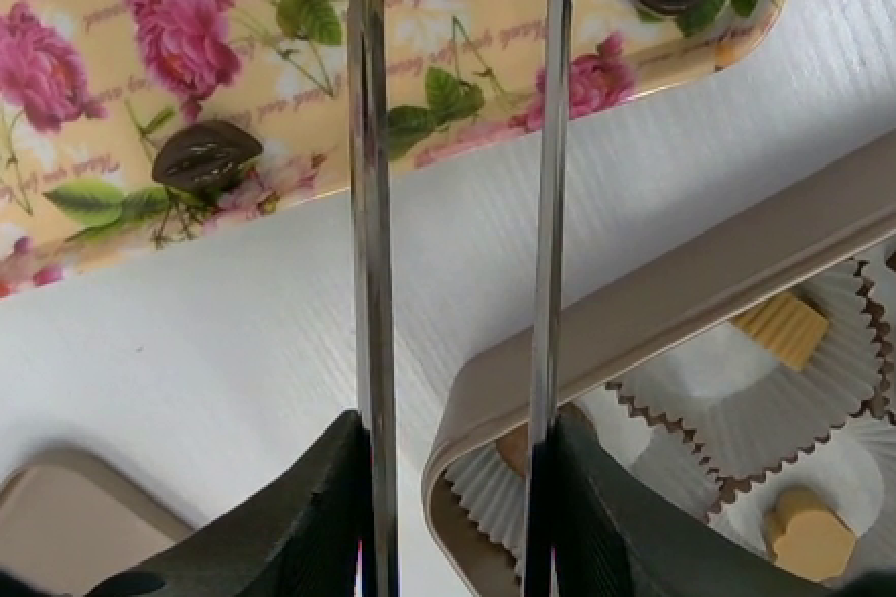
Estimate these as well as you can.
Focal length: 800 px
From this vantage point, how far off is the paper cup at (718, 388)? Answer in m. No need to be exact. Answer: 0.24m.
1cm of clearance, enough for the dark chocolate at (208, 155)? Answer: No.
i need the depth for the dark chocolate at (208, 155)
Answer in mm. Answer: 226mm.
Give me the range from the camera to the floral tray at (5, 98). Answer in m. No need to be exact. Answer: 0.24m.
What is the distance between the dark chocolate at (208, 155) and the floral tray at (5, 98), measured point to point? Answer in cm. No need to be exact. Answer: 7cm.
